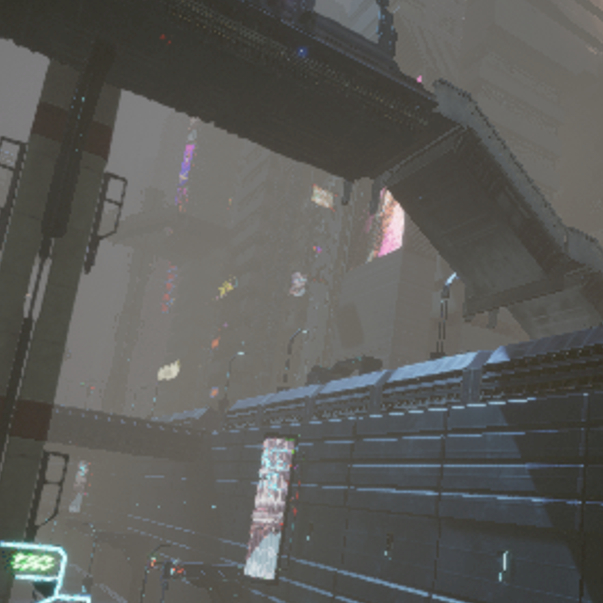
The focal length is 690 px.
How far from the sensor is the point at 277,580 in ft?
96.3

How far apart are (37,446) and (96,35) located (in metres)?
11.5

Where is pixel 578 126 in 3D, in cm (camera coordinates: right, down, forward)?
(2616, -1621, 6385)

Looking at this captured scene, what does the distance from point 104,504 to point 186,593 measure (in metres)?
28.2

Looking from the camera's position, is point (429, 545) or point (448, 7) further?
point (448, 7)

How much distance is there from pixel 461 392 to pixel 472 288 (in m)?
6.61

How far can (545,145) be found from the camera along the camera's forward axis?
5465 centimetres

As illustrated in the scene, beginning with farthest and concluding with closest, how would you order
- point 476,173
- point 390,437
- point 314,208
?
point 314,208 → point 390,437 → point 476,173

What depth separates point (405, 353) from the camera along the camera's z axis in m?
48.4

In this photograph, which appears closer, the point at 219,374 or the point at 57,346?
the point at 57,346

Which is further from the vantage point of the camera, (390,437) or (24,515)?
(390,437)

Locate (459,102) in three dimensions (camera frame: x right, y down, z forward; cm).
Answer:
(541, -654, 2343)

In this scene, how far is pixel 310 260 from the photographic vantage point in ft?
228

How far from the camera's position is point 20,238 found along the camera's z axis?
22023 mm

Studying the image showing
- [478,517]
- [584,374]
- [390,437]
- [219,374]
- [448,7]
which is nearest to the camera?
[584,374]

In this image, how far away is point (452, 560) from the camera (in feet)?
66.5

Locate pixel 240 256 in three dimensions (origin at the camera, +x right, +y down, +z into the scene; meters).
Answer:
(-6.12, -4.61, 79.25)

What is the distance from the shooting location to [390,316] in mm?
49389

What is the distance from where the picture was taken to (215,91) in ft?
74.1

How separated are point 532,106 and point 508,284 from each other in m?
33.9

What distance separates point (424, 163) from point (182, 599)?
3002cm

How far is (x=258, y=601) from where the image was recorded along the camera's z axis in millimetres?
31242

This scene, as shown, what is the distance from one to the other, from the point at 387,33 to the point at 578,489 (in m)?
15.0
